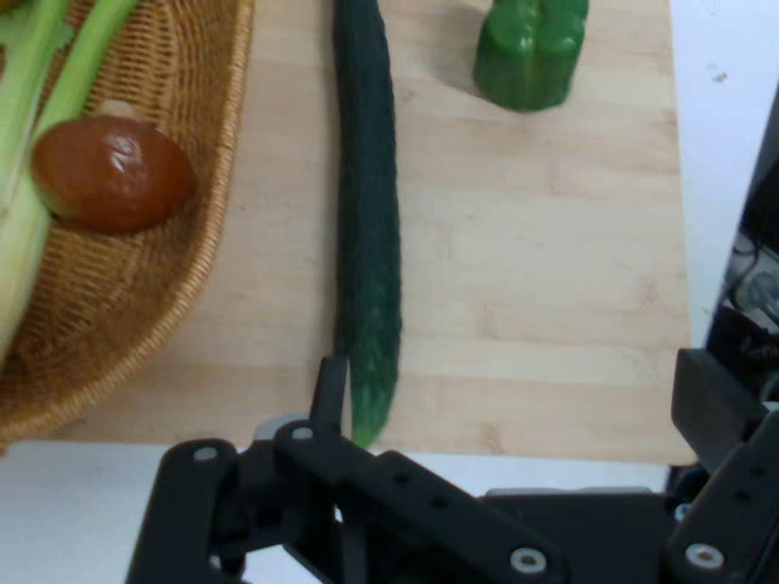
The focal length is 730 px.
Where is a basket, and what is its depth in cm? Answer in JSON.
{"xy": [112, 297], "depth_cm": 41.4}
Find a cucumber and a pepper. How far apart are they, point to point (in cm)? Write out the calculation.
Cucumber: at (369, 325), depth ≈ 40.5 cm
Pepper: at (531, 39), depth ≈ 42.6 cm
Difference in the image plane ≈ 18.8 cm
Depth difference = 42.6 - 40.5 = 2.1 cm
Straight-line distance = √(difference in the image plane² + depth difference²) = √(18.8² + 2.1²) = 18.9 cm
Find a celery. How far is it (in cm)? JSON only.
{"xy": [26, 222], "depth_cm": 37.9}
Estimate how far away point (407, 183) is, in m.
0.47
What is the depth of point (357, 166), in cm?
43.2
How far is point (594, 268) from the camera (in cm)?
48.2
